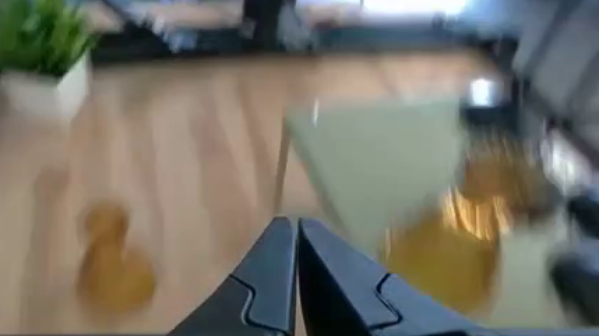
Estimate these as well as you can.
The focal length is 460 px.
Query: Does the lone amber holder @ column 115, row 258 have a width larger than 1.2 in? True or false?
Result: True
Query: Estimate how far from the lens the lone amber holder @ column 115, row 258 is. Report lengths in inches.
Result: ~14.3 in
